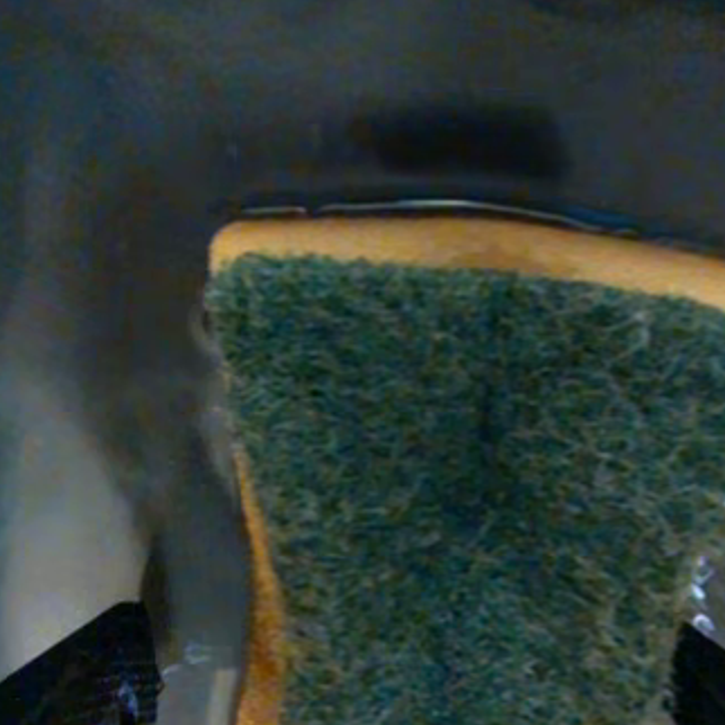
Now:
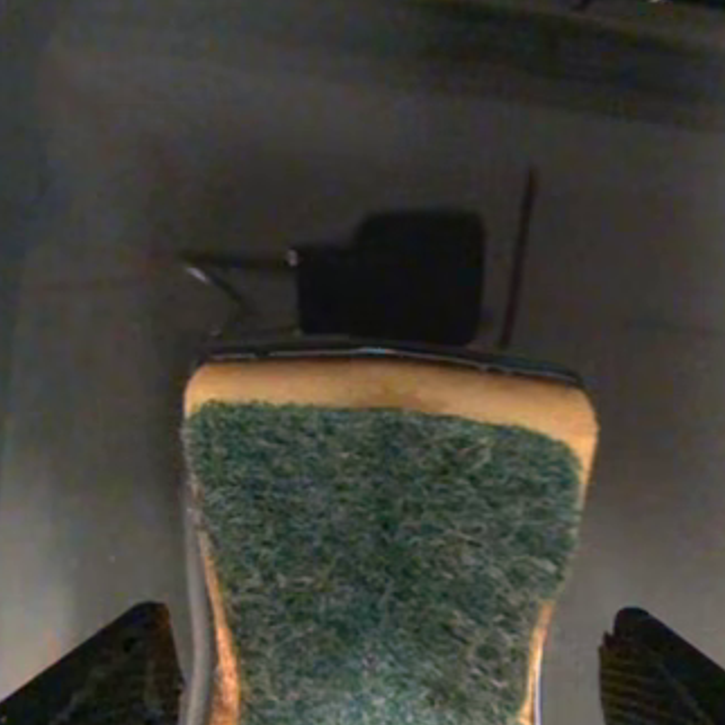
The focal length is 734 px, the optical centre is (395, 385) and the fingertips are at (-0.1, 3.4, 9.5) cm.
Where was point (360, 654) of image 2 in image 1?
[444, 607]
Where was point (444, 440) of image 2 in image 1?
[578, 315]
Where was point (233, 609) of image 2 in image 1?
[279, 548]
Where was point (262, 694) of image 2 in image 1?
[318, 663]
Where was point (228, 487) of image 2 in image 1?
[274, 378]
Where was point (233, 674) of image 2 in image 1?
[279, 630]
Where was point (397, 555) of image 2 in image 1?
[500, 477]
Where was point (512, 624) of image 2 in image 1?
[663, 581]
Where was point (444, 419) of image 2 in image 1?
[578, 286]
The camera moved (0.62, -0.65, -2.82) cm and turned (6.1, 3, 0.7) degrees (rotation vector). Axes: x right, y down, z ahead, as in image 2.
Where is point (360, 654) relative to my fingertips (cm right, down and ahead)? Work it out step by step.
Same point in image 1: (444, 607)
Lens distortion: small
Corrected for the turn = (444, 607) rotated by (-6.1, -3, -0.7) degrees = (410, 694)
Parallax in x = 410 - 360 = 50 px
Pixels from centre = 410 - 395 = 15 px
Depth = (focal length · move right - pixels from centre · move ahead) / parallax = (734 · 0.62 - 15 · (-2.82)) / 50 = (455.08 - (-42.3)) / 50 = 497.38 / 50 = 9.9 cm
Right of the camera = (x - centre x) · depth / focal length = (360 - 395) · 9.9 / 734 = -0.5 cm
Down from the camera = (y - centre y) · depth / focal length = (654 - 385) · 9.9 / 734 = 3.6 cm
From the fingertips = (right, down, depth) - fingertips = (-0.5, 3.6, 9.9) - (-0.1, 3.4, 9.5) = (-0.4, 0.2, 0.4) cm
Between the fingers? yes
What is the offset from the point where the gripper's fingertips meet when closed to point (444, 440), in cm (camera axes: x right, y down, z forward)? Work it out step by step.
Same point in image 1: (578, 315)
Lens distortion: small
Corrected for the turn = (578, 315) rotated by (-6.1, -3, -0.7) degrees = (537, 392)
Parallax in x = 537 - 444 = 93 px
Pixels from centre = 537 - 395 = 142 px
Depth = (focal length · move right - pixels from centre · move ahead) / parallax = (734 · 0.62 - 142 · (-2.82)) / 93 = (455.08 - (-400.44)) / 93 = 855.52 / 93 = 9.2 cm
Right of the camera = (x - centre x) · depth / focal length = (444 - 395) · 9.2 / 734 = 0.6 cm
Down from the camera = (y - centre y) · depth / focal length = (440 - 385) · 9.2 / 734 = 0.7 cm
From the fingertips = (right, down, depth) - fingertips = (0.6, 0.7, 9.2) - (-0.1, 3.4, 9.5) = (0.7, -2.7, -0.3) cm
Between the fingers? no
